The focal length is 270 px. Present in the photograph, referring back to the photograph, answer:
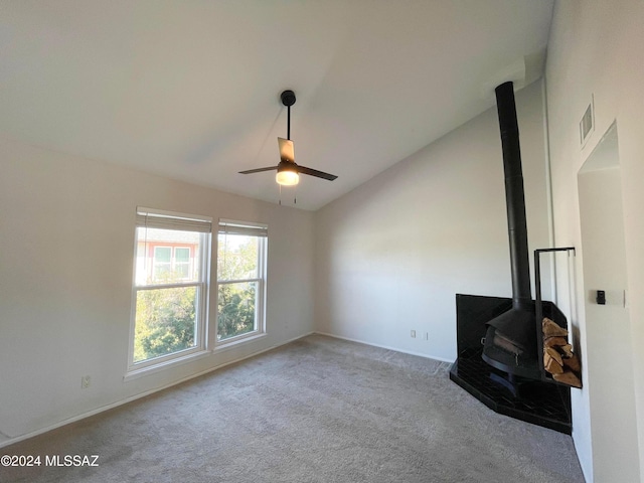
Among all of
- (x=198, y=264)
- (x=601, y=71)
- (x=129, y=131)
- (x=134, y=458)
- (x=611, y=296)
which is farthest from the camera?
(x=198, y=264)

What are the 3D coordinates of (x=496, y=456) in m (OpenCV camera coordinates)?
(1.31, 1.61, 2.01)

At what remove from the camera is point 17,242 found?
85.2 inches

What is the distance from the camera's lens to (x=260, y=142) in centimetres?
302

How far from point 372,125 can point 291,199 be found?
1883 millimetres

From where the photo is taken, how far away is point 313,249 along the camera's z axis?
5391 mm

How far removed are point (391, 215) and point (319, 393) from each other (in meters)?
2.83

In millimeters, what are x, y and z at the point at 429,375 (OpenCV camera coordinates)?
(1346, 1688, 3365)

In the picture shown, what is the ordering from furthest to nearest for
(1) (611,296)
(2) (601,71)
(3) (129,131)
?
(3) (129,131) > (1) (611,296) > (2) (601,71)

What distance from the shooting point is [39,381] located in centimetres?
225

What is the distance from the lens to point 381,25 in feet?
7.12

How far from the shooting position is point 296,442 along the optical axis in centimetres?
216

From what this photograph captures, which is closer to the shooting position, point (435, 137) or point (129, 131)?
point (129, 131)

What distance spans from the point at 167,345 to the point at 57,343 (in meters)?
1.03

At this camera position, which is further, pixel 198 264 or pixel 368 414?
pixel 198 264

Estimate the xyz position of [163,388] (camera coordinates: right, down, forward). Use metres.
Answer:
(-1.79, 1.66, 3.02)

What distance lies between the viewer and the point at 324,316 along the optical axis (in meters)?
5.24

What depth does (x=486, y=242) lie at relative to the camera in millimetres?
3572

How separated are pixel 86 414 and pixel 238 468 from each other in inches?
67.3

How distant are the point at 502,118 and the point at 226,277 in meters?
3.93

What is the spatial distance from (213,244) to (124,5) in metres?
2.47

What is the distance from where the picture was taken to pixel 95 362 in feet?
8.42

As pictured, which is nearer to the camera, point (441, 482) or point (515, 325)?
point (441, 482)
